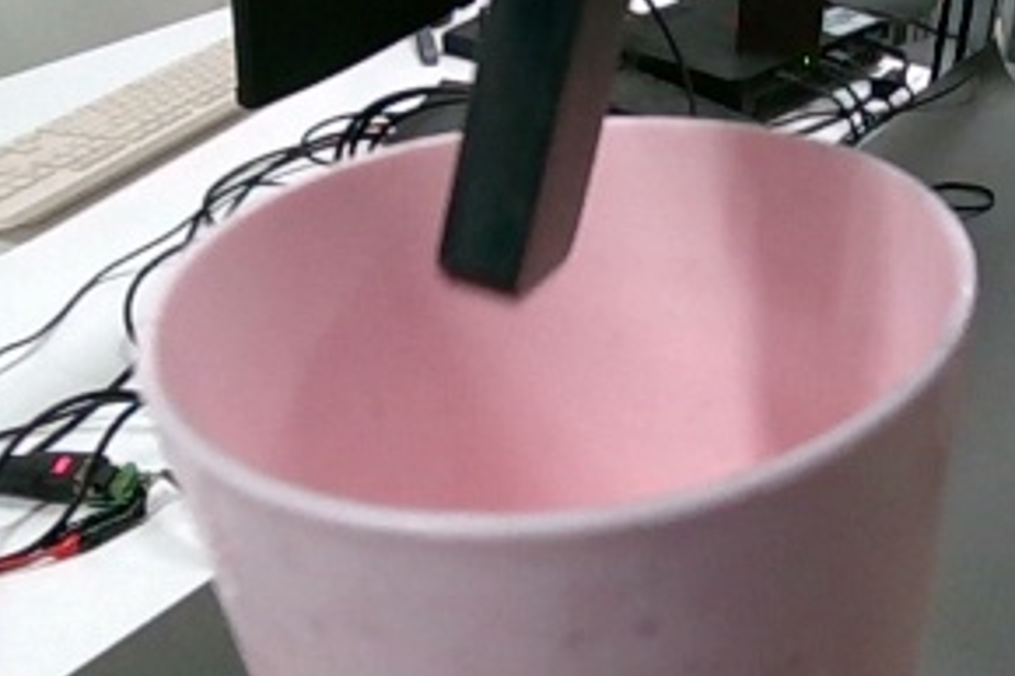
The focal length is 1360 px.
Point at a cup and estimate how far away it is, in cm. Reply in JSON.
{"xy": [575, 663], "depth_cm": 9.0}
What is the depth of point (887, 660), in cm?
11.2
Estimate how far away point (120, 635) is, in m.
0.697
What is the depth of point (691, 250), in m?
0.147
